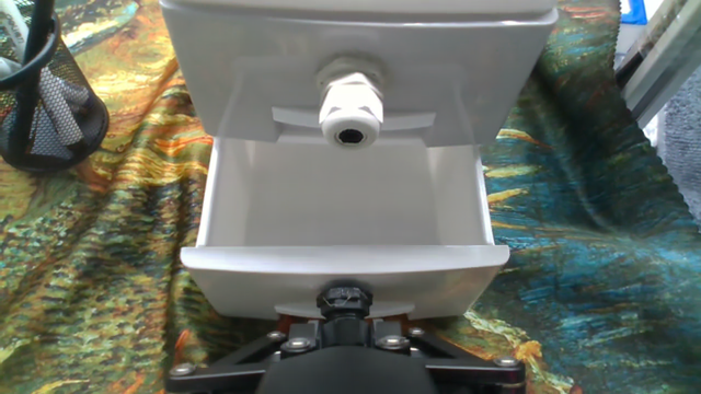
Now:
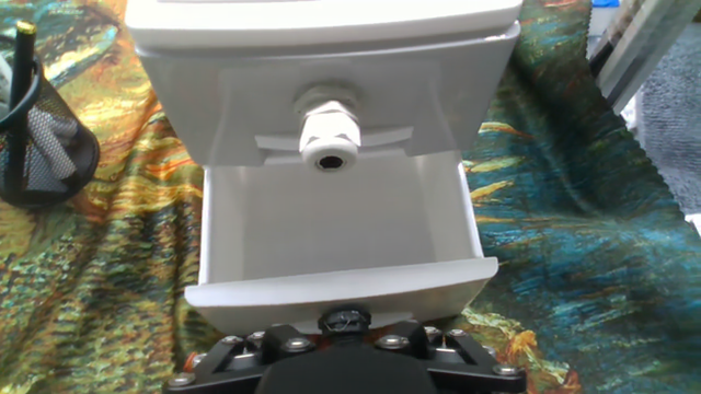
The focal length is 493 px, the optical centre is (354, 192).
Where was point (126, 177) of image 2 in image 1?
[133, 149]
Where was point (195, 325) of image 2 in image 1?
[190, 302]
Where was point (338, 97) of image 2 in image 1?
[364, 70]
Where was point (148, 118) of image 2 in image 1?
[161, 93]
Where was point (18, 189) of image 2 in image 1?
[21, 151]
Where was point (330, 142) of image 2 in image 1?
[352, 114]
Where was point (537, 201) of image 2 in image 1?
[551, 212]
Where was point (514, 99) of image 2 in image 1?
[534, 108]
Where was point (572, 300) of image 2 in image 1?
[581, 313]
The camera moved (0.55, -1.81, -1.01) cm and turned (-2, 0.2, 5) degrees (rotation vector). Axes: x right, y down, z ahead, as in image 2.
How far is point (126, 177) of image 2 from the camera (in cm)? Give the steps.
Match in image 1: (133, 149)
Lens distortion: small
Without the rotation = (133, 149) rotated by (2, -0.2, -5) degrees = (127, 151)
Parallax in y = 151 - 177 = -26 px
Pixels from centre = 151 - 192 = -41 px
Depth = (focal length · move down - pixels from centre · move ahead) / parallax = (493 · (-1.81) - (-41) · (-1.01)) / (-26) = (-892.33 - 41.41) / (-26) = -933.74 / (-26) = 35.9 cm
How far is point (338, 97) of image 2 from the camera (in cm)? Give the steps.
Match in image 1: (364, 70)
Lens distortion: small
Without the rotation = (364, 70) rotated by (2, -0.2, -5) degrees = (351, 51)
Parallax in y = 51 - 97 = -46 px
Pixels from centre = 51 - 192 = -141 px
Depth = (focal length · move down - pixels from centre · move ahead) / parallax = (493 · (-1.81) - (-141) · (-1.01)) / (-46) = (-892.33 - 142.41) / (-46) = -1034.74 / (-46) = 22.5 cm
